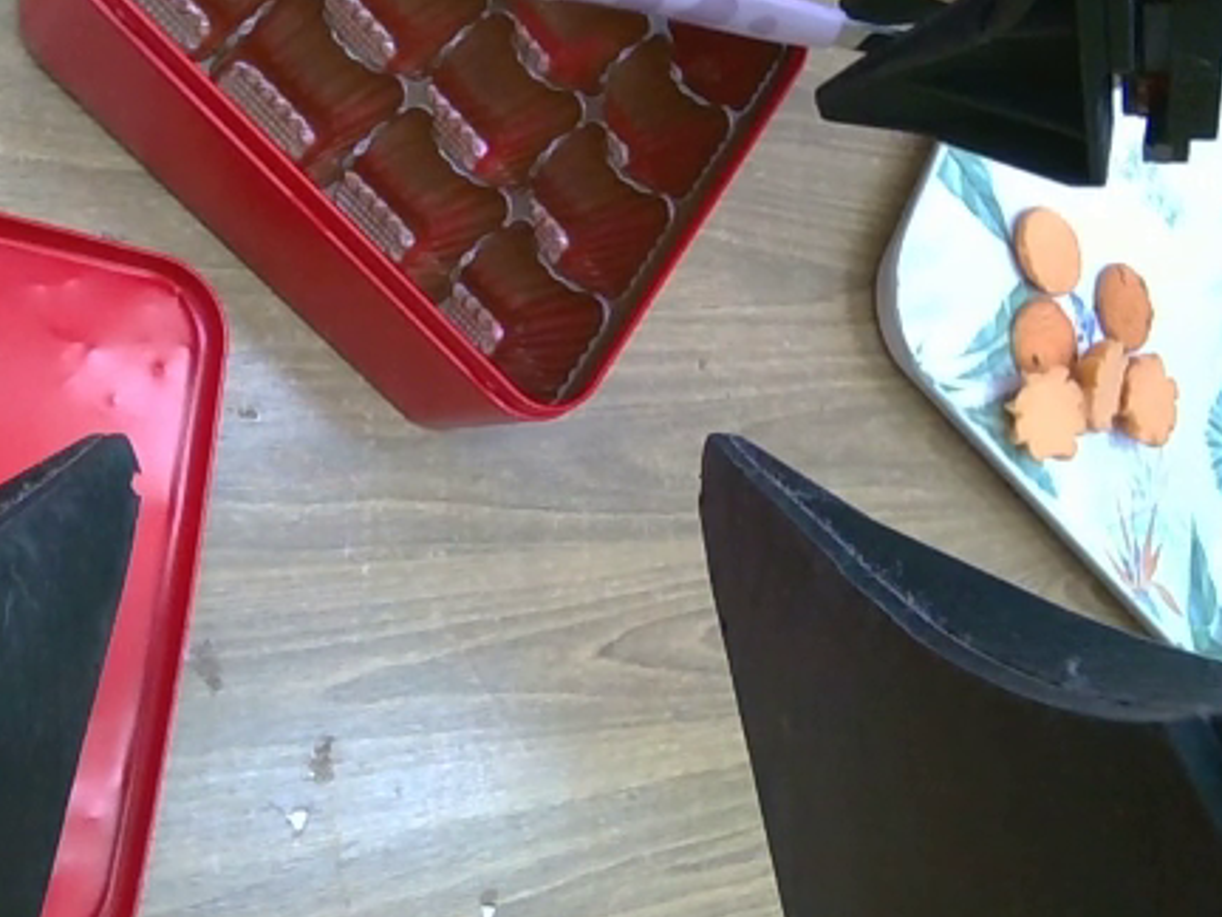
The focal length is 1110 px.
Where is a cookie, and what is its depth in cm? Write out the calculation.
Position in the image: (1045, 338)
Edges: (1043, 298), (1043, 369)
Span in pixels = 369 - 298 = 71 px
Real span ≈ 3.3 cm
Depth = focal length · real span / span in pixels = 1110 · 3.3 / 71 = 51.6 cm
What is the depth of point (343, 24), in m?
0.305
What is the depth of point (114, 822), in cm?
28.0
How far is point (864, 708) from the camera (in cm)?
9.0
